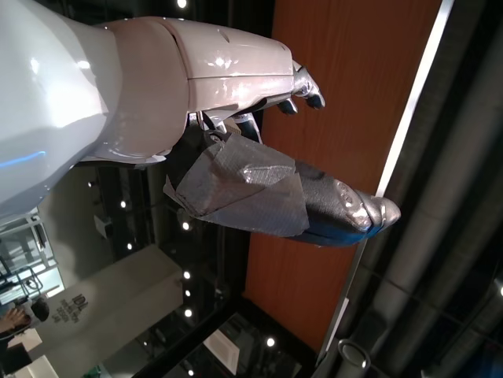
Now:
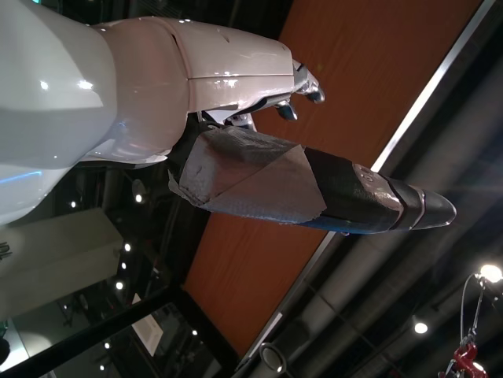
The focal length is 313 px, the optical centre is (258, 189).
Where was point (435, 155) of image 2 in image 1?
[473, 105]
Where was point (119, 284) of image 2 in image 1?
[187, 312]
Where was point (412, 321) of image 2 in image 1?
[495, 286]
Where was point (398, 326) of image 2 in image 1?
[481, 294]
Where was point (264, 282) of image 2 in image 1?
[321, 271]
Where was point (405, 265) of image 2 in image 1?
[471, 228]
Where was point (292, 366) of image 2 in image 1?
[377, 359]
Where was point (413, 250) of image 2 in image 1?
[475, 211]
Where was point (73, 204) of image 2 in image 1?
[129, 246]
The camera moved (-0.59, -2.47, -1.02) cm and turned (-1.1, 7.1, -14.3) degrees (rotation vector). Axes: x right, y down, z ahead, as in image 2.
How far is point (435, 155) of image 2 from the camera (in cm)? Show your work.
In image 1: (473, 105)
Lens distortion: small
Corrected for the turn = (473, 105) rotated by (1.1, -7.1, 14.3) degrees = (434, 152)
Shift in y = 152 - 155 = -3 px, too small to triangulate
Depth by eye: about 249.8 cm
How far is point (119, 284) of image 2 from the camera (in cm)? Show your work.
In image 1: (187, 312)
Lens distortion: small
Corrected for the turn = (187, 312) rotated by (1.1, -7.1, 14.3) degrees = (117, 283)
Shift in x = 117 - 119 = -2 px, too small to triangulate
Depth by eye: about 459.5 cm
